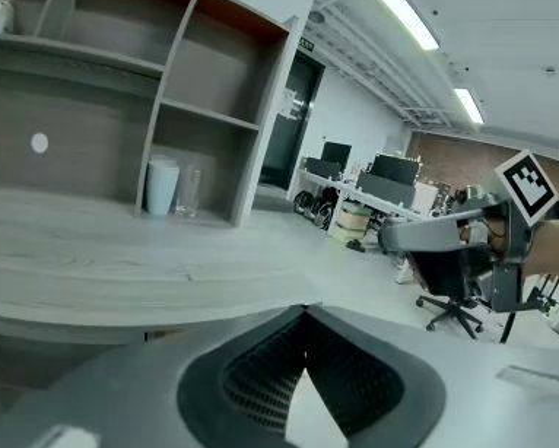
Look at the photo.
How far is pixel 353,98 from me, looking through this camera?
About 12.2 feet
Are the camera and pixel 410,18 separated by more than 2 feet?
Yes
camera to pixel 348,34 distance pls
About 7.2 feet
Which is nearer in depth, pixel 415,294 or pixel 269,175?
Pixel 415,294
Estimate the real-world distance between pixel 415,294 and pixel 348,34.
About 10.8 feet
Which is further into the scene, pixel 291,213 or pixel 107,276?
Pixel 291,213
